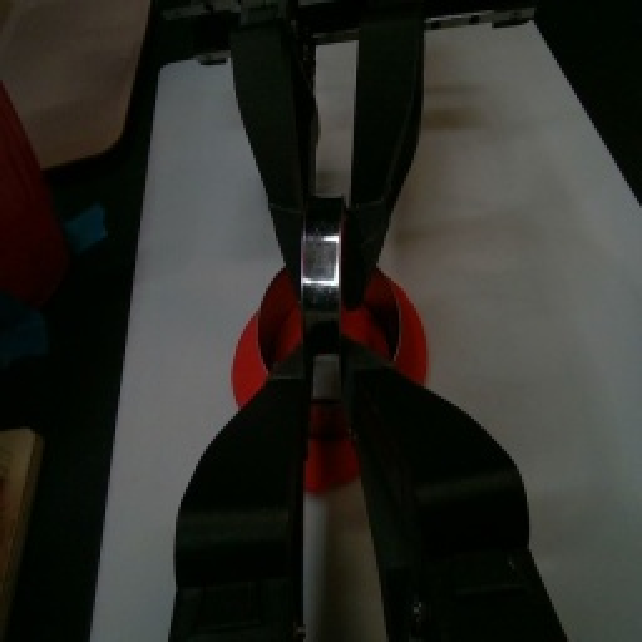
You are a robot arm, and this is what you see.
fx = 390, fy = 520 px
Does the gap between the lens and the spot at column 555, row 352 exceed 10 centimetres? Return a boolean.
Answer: true
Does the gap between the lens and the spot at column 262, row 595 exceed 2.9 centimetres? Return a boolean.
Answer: true
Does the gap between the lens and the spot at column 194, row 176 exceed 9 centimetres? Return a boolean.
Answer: true
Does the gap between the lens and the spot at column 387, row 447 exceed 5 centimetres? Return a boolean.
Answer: true
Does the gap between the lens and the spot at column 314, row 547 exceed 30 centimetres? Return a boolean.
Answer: false
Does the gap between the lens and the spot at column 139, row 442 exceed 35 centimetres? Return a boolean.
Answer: false
